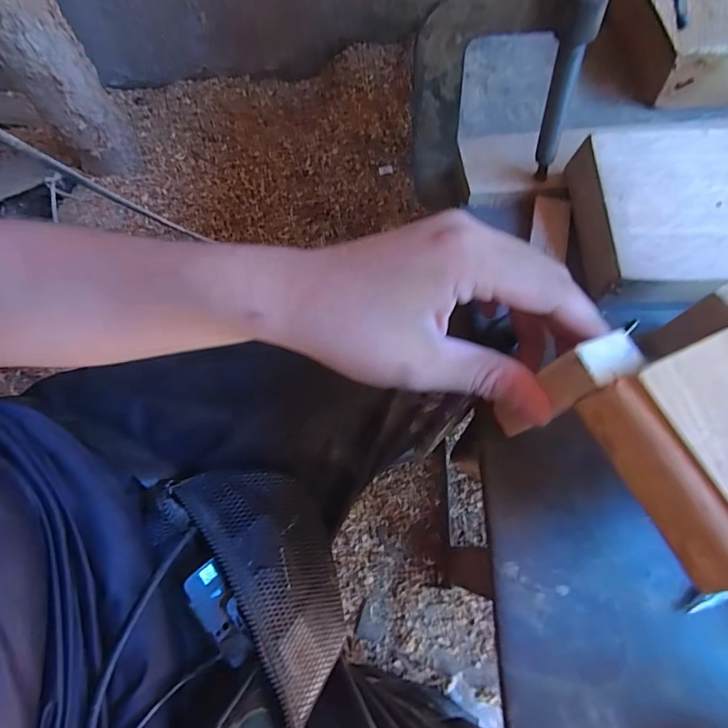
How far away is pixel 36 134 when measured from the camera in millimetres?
1129

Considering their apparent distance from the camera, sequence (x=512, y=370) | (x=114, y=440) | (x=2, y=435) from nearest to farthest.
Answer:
(x=512, y=370) < (x=2, y=435) < (x=114, y=440)

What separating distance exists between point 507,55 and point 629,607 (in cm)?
36.7

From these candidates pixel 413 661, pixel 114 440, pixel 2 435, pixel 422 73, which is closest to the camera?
pixel 422 73

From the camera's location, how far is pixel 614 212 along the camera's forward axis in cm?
24.1

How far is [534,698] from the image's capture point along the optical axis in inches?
7.77

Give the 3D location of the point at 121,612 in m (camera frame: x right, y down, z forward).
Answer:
(-0.150, 0.152, 0.288)

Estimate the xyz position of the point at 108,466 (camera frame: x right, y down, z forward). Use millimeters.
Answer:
(-183, 72, 331)

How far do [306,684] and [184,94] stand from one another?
52.07 inches

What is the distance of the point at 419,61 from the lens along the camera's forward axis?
0.766 ft

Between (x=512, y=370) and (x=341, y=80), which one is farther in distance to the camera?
(x=341, y=80)

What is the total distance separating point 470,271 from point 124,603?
0.289 m

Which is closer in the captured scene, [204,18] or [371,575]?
[371,575]

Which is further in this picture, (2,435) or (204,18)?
(204,18)

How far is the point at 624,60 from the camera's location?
0.311 m

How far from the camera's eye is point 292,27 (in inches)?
42.43

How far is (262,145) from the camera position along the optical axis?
1.035m

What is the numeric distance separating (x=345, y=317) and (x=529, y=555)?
0.460 feet

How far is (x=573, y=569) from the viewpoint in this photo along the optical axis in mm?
217

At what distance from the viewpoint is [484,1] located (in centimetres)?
20.3

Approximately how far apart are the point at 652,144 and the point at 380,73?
3.340 ft

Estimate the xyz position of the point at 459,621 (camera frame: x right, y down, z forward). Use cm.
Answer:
(16.7, 44.8, 82.8)

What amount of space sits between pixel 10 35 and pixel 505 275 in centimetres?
96.5
